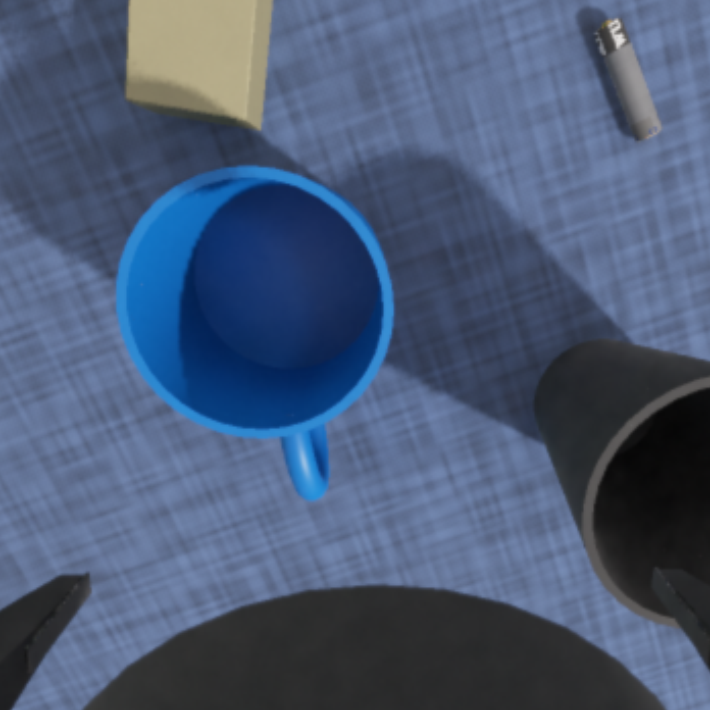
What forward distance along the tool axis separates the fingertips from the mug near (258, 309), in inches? 6.0 in
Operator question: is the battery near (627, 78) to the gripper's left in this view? no
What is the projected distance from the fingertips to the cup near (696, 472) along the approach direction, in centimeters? 12.0 cm
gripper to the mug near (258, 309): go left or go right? left
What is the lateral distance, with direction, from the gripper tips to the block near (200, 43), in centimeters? left by 5.7 cm
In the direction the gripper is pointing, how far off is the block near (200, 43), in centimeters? 12.4 cm
